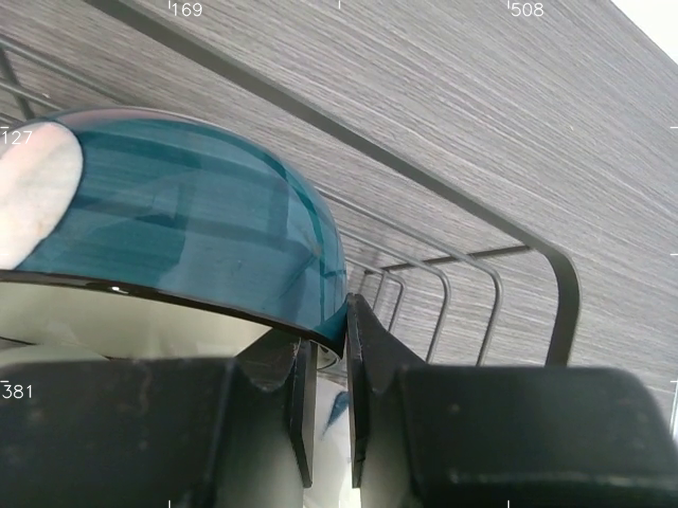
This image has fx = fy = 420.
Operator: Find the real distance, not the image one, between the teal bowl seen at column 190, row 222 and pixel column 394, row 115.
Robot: 20 centimetres
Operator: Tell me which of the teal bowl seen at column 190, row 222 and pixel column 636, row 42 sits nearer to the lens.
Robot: the teal bowl seen at column 190, row 222
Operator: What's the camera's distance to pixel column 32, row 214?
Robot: 8 centimetres
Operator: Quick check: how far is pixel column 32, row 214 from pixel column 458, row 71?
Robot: 27 centimetres
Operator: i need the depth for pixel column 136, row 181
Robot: 9 centimetres
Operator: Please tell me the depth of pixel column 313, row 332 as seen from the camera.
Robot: 10 centimetres
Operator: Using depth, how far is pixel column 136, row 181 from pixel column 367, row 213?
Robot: 17 centimetres
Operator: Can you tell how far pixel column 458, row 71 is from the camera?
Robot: 28 centimetres
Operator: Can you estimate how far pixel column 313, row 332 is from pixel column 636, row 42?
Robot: 45 centimetres
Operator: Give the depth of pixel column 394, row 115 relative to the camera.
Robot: 26 centimetres
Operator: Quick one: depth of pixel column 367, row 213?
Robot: 25 centimetres
